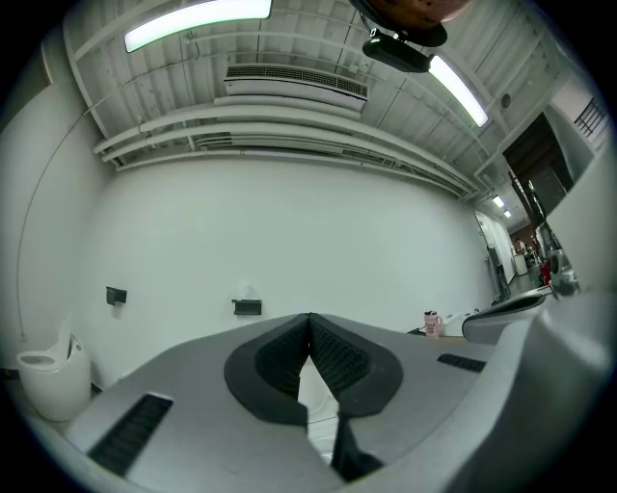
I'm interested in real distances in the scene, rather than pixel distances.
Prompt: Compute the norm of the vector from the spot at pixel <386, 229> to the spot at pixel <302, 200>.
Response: Close to 0.9 metres.

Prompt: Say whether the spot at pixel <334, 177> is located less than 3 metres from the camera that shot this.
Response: yep

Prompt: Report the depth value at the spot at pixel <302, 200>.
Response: About 1.3 metres.

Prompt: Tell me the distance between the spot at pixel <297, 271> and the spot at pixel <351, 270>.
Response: It's about 0.4 metres.

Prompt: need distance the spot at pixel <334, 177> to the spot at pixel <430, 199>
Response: Estimated: 1.7 metres.

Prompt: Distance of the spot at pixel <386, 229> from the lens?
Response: It's roughly 1.3 metres from the lens.

